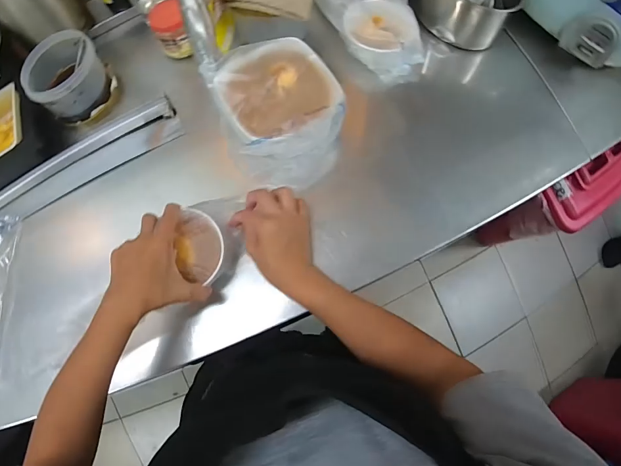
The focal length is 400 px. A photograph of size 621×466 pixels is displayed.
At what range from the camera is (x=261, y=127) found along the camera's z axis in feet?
1.68

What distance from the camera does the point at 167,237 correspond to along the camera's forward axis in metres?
0.45

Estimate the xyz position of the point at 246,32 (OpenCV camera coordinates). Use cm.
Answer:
(-9.4, -32.3, 58.5)

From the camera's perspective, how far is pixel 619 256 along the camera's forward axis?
5.065 ft

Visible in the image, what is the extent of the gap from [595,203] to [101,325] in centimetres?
112.7

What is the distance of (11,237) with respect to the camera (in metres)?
0.51

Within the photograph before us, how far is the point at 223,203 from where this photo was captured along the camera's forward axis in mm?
520

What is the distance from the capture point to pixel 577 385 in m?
1.41

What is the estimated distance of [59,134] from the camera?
0.54 meters

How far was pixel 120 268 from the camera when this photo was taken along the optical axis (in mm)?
405

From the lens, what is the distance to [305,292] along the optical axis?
45.9 centimetres

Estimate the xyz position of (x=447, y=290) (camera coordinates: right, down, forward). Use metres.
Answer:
(0.486, 0.199, 1.353)

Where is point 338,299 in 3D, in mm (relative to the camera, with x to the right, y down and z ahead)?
(32, 74, 448)

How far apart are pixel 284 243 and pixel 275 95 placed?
207mm
